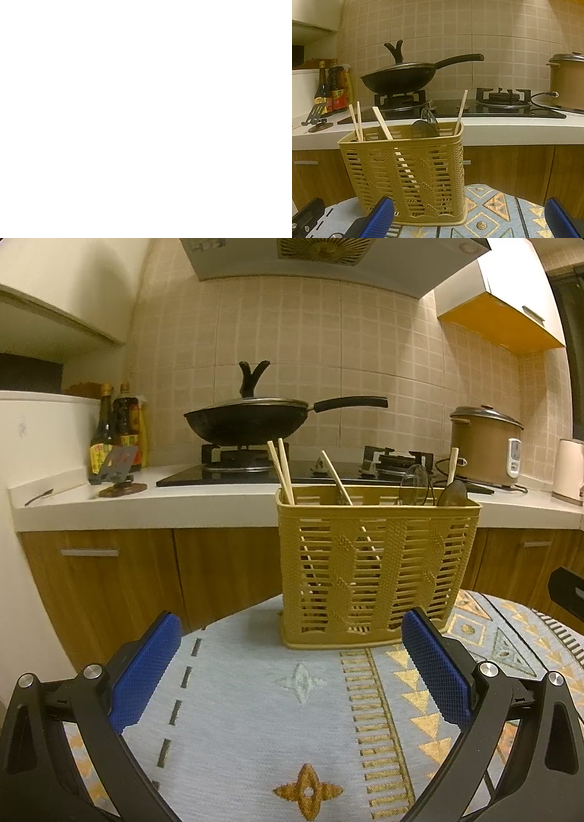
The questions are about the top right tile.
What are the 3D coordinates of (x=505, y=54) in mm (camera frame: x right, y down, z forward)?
(350, -359, 928)

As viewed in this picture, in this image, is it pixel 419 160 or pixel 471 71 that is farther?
pixel 471 71

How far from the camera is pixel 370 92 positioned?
3.475 ft

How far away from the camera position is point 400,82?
65.7 cm

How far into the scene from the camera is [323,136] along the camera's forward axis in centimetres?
47.5

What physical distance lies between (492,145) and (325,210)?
1.338ft

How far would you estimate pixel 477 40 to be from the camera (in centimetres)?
93.4

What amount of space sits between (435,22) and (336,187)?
906 millimetres

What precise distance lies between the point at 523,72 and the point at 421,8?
675 mm

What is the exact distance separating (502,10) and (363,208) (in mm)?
1080

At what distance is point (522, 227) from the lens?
0.731 feet

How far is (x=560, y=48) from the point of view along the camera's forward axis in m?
0.87

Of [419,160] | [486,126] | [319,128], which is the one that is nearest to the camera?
[419,160]

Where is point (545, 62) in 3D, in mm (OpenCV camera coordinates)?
(585, -343, 901)

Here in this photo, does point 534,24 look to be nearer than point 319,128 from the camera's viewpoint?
No

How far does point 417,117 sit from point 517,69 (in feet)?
2.24

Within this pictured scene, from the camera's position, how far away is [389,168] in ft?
0.80

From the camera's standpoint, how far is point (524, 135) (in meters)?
0.41

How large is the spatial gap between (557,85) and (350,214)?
2.788ft

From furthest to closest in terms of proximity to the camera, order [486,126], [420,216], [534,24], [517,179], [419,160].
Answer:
[534,24] > [517,179] > [486,126] > [420,216] > [419,160]

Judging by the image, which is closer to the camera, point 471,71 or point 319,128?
point 319,128

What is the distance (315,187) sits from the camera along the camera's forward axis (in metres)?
0.54

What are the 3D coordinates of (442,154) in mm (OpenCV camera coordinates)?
(5, 43, 227)
